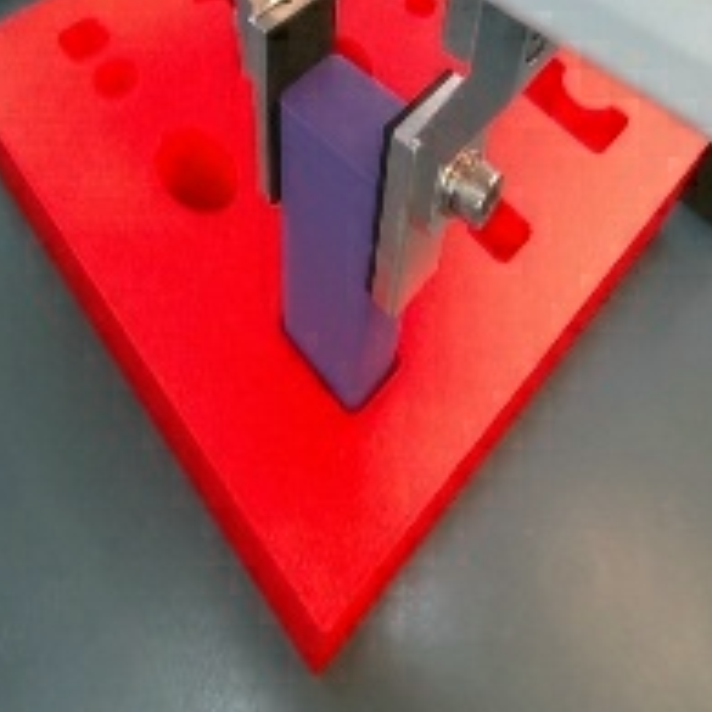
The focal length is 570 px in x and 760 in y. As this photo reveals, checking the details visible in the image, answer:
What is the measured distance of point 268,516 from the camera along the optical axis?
16.0 cm

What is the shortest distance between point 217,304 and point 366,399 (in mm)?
55

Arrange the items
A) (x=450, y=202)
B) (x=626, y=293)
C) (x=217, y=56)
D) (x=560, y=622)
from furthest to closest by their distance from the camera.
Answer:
(x=626, y=293) > (x=217, y=56) > (x=560, y=622) > (x=450, y=202)

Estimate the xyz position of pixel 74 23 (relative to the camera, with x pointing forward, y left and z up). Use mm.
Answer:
(235, 122, 109)

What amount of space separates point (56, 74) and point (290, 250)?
0.136m

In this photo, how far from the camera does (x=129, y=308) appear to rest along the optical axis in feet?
0.598

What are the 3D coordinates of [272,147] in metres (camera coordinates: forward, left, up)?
(0.145, 0.022, 0.040)

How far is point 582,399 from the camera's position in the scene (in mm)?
247

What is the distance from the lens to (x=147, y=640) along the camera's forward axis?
0.188m

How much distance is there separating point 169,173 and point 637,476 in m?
0.205

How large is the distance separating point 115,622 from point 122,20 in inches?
7.36

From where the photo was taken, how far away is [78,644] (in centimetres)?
18.5

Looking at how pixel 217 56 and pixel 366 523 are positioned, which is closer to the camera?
pixel 366 523

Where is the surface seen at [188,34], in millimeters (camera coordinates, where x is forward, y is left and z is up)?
(240, 73, 105)

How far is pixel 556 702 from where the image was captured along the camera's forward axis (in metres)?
0.197

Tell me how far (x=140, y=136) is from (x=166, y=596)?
129 millimetres

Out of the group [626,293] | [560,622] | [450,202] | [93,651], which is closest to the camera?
[450,202]

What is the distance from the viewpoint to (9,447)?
209 millimetres

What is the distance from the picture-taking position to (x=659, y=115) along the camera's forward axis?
9.84 inches

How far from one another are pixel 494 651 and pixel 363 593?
0.065 m

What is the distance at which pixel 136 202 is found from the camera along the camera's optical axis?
0.200 metres

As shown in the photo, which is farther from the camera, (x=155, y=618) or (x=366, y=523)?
(x=155, y=618)
